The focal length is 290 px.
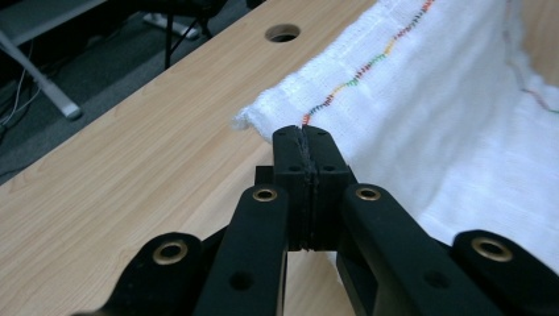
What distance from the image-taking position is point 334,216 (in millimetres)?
87

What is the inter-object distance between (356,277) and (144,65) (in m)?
1.798

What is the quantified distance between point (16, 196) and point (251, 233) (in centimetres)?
32.3

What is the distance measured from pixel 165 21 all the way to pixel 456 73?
208.5cm

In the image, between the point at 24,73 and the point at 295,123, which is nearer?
the point at 295,123

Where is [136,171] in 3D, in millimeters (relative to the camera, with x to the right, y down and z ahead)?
(-137, 13, 273)

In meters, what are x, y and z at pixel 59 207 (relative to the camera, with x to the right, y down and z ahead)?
(-0.200, 0.045, 0.258)

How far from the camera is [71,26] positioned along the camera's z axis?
1.684 metres

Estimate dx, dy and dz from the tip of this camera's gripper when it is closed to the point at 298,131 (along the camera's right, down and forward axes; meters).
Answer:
(0.003, -0.007, 0.010)

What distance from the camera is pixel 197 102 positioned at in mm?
326

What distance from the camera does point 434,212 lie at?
20.3 centimetres

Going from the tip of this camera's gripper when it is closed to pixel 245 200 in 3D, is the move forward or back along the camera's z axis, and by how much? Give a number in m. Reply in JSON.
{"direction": "back", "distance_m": 0.034}

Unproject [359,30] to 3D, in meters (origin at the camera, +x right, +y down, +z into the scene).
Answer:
(0.048, -0.078, 0.173)

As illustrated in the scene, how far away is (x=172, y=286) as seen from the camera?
5.2 centimetres

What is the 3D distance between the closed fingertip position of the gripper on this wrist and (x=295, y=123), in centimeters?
2.9

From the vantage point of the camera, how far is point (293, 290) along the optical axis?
0.192 metres

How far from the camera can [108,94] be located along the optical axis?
1470 mm

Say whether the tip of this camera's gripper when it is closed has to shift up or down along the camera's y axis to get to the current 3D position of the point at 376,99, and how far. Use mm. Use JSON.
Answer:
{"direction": "up", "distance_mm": 29}

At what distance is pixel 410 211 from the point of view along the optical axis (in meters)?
0.198

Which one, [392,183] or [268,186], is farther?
[392,183]

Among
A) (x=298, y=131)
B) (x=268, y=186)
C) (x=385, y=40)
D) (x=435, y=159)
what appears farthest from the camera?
(x=435, y=159)

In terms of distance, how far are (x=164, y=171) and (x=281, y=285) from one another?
0.789ft

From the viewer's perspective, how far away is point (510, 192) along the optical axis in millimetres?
212

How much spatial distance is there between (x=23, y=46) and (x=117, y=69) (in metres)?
0.462

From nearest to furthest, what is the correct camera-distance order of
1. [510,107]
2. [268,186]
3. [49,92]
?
[268,186] < [510,107] < [49,92]

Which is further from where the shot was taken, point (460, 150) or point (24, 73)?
point (24, 73)

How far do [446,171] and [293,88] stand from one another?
0.480 feet
